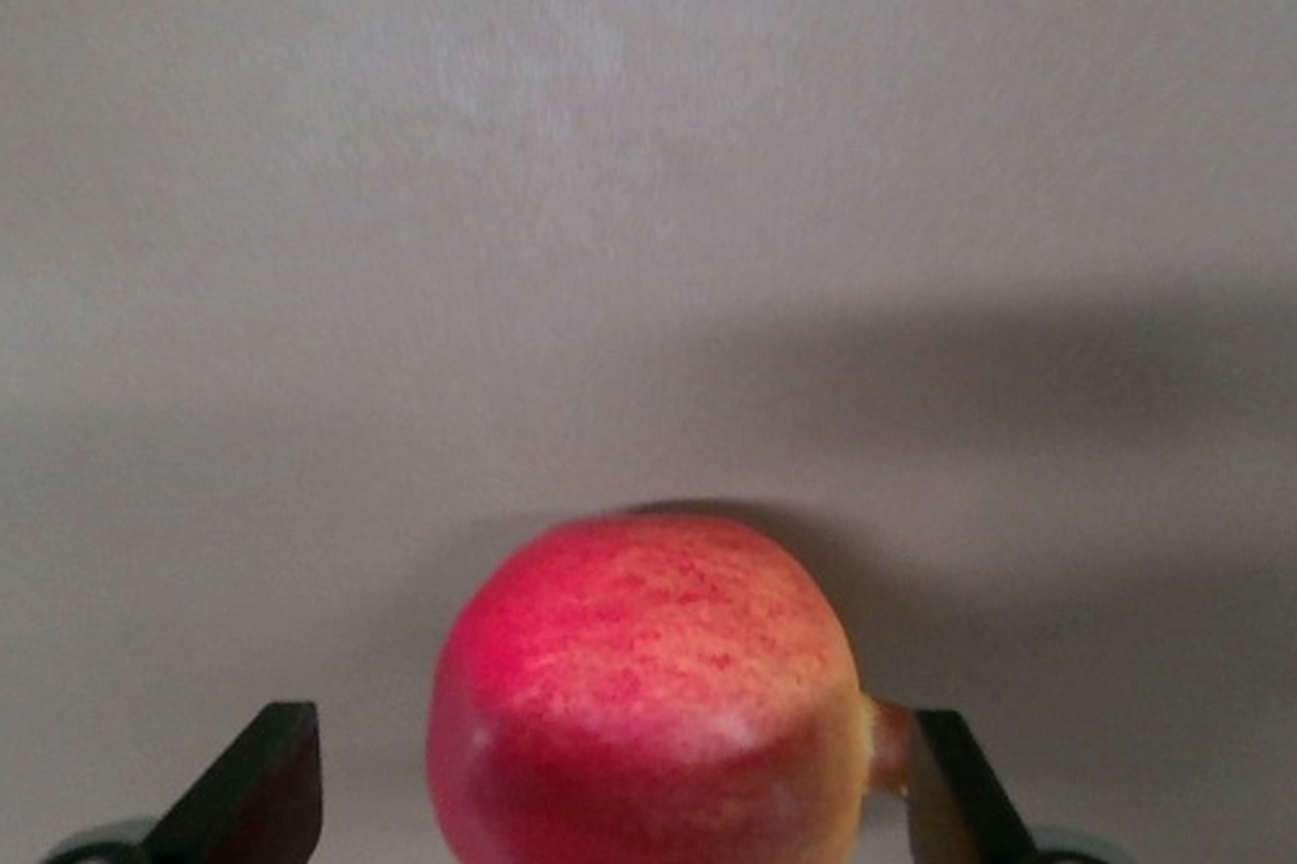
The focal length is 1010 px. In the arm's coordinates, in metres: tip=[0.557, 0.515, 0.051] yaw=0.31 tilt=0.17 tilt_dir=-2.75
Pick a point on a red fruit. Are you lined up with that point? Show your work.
Red fruit: at (644, 740)
Where the gripper would land: (622, 732)
Gap right in the image ≈ 0.005 m
Gap up in the image ≈ 0.004 m
Image right, in the arm's axes = (cos(yaw), sin(yaw)) = (cos(0.31), sin(0.31)) = (0.952, 0.305)
Image up, in the arm's axes = (-sin(yaw), cos(yaw)) = (-0.305, 0.952)
Move = gap right × image right + gap up × image up = 0.005 × (0.952, 0.305) + 0.004 × (-0.305, 0.952) = (0.004, 0.005) m
Goal = tip + move = (0.557, 0.515) + (0.004, 0.005) = (0.561, 0.520) m
Length of the move = √(0.004² + 0.005²) = 0.006 m
Lined up (within 0.02 m)? 0.006 < 0.02, so yes
